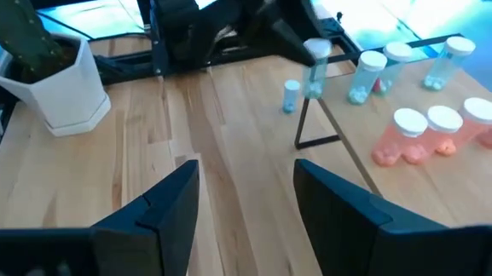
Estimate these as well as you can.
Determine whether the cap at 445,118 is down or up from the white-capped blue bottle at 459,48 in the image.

Down.

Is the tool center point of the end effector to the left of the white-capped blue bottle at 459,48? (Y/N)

Y.

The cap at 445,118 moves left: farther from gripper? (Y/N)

N.

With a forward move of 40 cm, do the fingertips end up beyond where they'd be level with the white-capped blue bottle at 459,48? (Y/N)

Y.

